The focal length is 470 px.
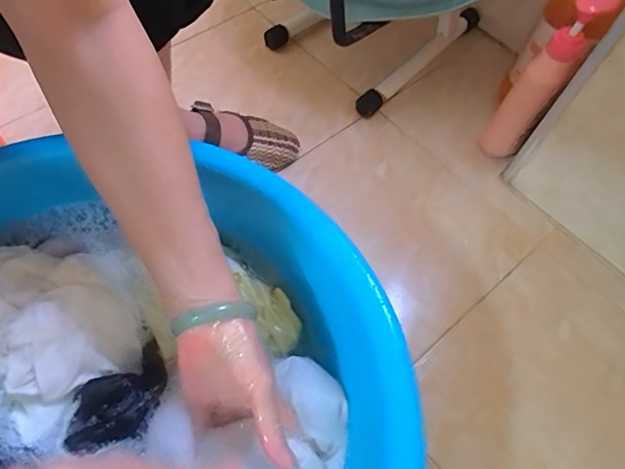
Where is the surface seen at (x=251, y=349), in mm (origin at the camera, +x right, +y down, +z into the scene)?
(-46, 86, 346)

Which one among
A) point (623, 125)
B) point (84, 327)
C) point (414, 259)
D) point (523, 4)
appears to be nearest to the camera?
point (84, 327)

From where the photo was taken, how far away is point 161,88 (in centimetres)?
31.1

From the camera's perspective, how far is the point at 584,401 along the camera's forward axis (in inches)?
20.44

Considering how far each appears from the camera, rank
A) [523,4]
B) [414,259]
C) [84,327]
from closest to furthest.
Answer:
1. [84,327]
2. [414,259]
3. [523,4]

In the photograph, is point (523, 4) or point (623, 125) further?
point (523, 4)

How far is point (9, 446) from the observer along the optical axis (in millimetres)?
365

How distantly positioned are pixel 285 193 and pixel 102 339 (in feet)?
0.664

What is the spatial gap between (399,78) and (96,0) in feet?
1.779

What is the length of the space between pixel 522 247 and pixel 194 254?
0.451 metres

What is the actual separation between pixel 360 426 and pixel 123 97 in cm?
30.1

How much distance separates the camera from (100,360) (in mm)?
395

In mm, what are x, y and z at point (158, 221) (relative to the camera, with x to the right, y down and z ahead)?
(-107, -9, 318)

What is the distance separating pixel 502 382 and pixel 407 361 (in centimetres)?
22.9

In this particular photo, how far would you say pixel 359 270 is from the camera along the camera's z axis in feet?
1.266

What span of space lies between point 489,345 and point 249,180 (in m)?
0.330

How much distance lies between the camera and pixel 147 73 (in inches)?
11.89

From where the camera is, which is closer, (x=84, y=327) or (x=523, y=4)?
(x=84, y=327)

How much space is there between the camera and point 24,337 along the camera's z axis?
0.365 meters

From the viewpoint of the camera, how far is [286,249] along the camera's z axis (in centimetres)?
43.0

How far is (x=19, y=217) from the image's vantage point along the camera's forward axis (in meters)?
0.449

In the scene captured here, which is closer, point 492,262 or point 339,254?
point 339,254

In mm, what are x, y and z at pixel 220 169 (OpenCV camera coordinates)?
(-85, -60, 423)
